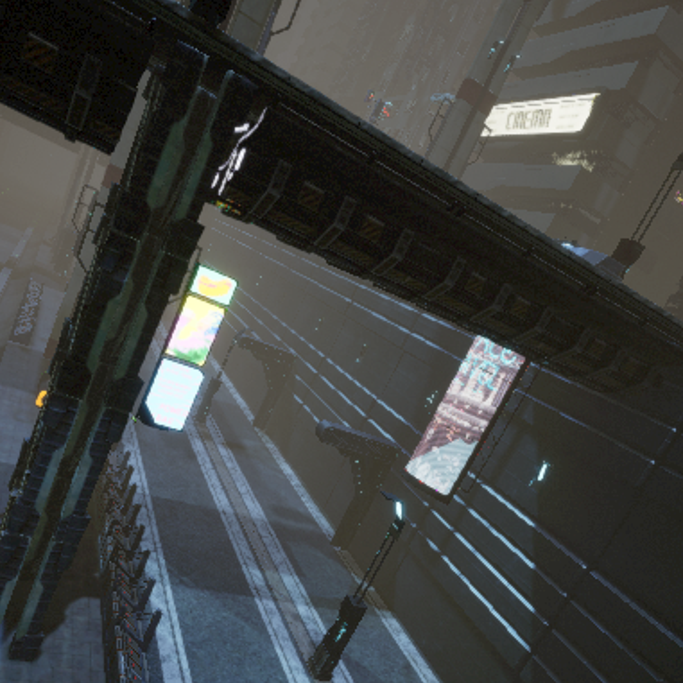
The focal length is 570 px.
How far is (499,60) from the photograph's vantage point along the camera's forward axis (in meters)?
34.0

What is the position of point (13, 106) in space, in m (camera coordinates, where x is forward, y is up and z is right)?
(9.03, 3.62, -5.17)

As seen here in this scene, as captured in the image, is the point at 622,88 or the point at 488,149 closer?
the point at 622,88

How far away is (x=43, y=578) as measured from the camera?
10.4m

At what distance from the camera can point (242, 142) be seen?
10.0m

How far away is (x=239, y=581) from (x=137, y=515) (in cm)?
391

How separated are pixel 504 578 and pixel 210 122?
14.7 metres

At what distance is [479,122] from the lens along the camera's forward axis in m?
34.7

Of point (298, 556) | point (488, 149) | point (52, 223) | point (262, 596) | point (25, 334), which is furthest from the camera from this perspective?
point (52, 223)

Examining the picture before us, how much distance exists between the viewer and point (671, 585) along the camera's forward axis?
13.5 meters

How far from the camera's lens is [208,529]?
19.6m

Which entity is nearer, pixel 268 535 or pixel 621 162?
pixel 268 535

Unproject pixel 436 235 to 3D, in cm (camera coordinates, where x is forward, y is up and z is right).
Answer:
(1151, 192, 173)

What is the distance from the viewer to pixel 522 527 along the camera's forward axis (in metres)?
17.0

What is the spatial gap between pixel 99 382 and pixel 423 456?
12956 mm

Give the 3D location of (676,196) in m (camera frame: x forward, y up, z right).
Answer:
(40.97, 8.93, 21.26)

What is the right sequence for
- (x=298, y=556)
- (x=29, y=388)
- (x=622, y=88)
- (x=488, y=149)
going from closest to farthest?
(x=298, y=556) → (x=29, y=388) → (x=622, y=88) → (x=488, y=149)

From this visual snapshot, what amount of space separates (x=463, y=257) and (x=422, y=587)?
496 inches

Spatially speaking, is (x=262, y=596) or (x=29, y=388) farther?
(x=29, y=388)

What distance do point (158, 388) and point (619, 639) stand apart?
12445mm

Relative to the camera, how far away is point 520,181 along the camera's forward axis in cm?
4132

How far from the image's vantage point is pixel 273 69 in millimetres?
8500

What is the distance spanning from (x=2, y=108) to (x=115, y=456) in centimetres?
4639
